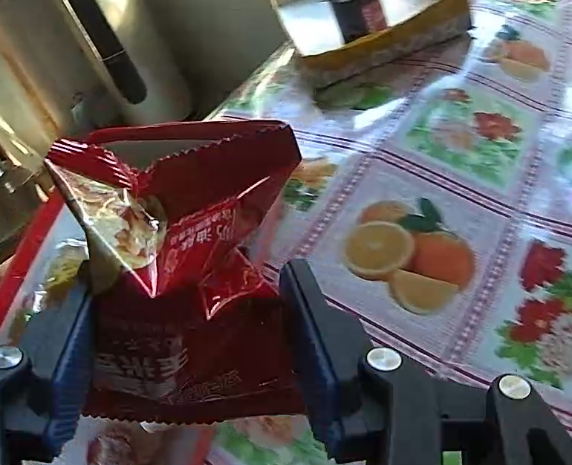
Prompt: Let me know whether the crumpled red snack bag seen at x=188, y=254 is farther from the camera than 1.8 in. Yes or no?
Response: Yes

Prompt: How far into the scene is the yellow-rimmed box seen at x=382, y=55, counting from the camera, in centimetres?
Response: Along the camera's viewing axis, the yellow-rimmed box seen at x=382, y=55 is 39.6 cm out.

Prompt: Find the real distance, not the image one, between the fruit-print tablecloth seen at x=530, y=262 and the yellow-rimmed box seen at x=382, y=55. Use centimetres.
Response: Measured point to point, the fruit-print tablecloth seen at x=530, y=262 and the yellow-rimmed box seen at x=382, y=55 are 23.3 cm apart.

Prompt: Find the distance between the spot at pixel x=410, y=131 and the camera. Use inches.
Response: The estimated depth of the spot at pixel x=410, y=131 from the camera is 13.7 in.

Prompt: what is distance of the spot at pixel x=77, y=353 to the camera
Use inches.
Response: The distance from the camera to the spot at pixel x=77, y=353 is 3.2 in.

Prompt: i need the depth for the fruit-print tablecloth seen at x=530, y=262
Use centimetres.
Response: In camera coordinates, the fruit-print tablecloth seen at x=530, y=262 has a depth of 26.8 cm.

